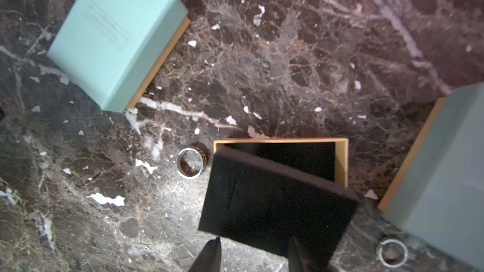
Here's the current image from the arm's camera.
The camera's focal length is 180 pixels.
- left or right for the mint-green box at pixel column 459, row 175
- right
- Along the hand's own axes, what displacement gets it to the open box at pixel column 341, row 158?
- right 54 millimeters, then up 31 millimeters, then forward 34 millimeters
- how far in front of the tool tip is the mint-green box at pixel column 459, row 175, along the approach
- 15 millimeters
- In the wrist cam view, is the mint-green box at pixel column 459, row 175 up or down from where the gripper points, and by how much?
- up 34 millimeters
